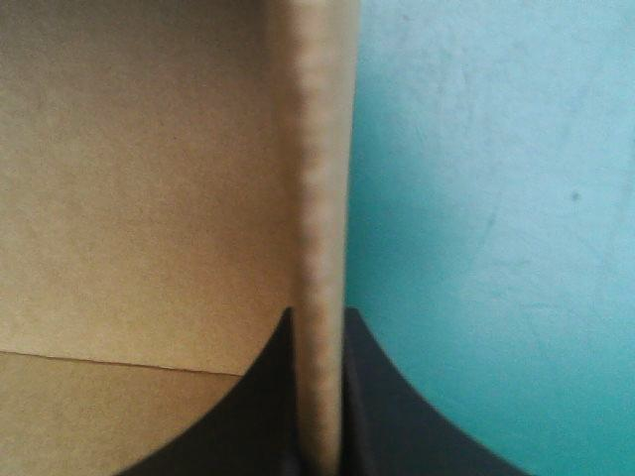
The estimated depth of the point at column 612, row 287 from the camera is 0.224 m.
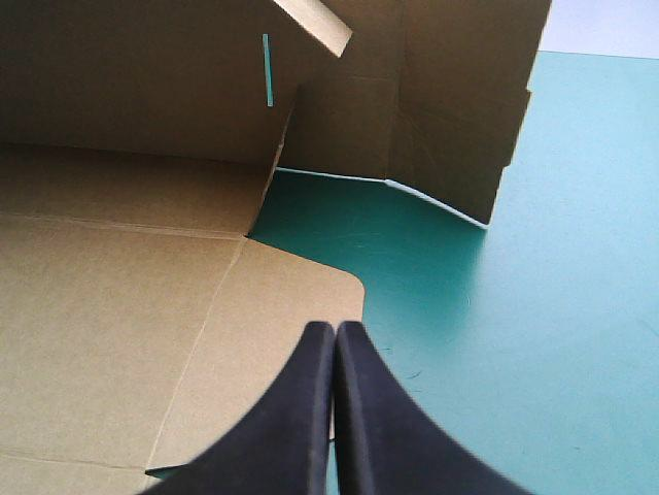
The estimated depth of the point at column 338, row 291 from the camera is 0.346 m.
